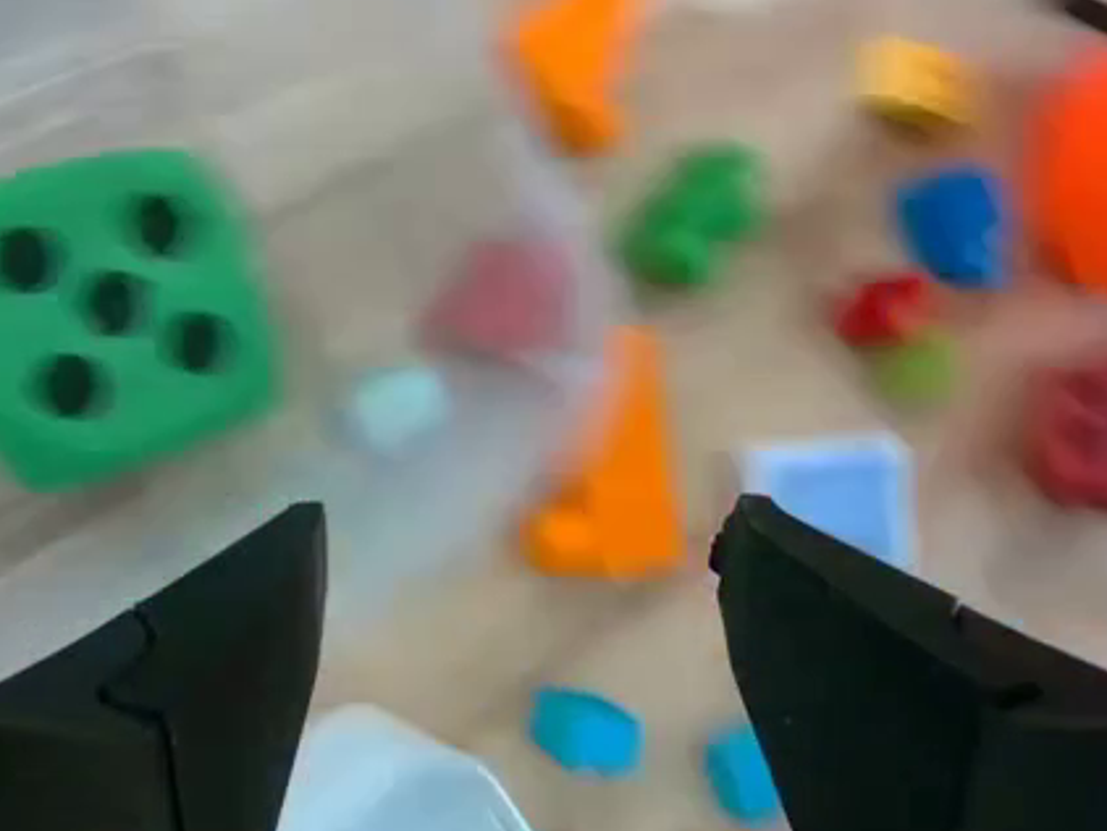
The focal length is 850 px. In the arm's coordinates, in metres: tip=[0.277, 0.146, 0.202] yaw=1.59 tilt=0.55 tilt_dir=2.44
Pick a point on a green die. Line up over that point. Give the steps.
Green die: at (95, 313)
Going straight down, the gripper lands at: (254, 470)
Gap right in the image ~ -0.053 m
Gap up in the image ~ 0.043 m
Image right, in the arm's axes = (cos(yaw), sin(yaw)) = (cos(1.59), sin(1.59)) = (-0.019, 1.000)
Image up, in the arm's axes = (-sin(yaw), cos(yaw)) = (-1.000, -0.019)
Move = gap right * image right + gap up * image up = -0.053 * (-0.019, 1.000) + 0.043 * (-1.000, -0.019) = (-0.042, -0.054) m
Goal = tip + move = (0.277, 0.146) + (-0.042, -0.054) = (0.235, 0.092) m
Distance to move = sqrt((-0.042)**2 + (-0.054)**2) = 0.068 m
Lined up before moving (within 0.02 m)? 0.068 >= 0.02, so no
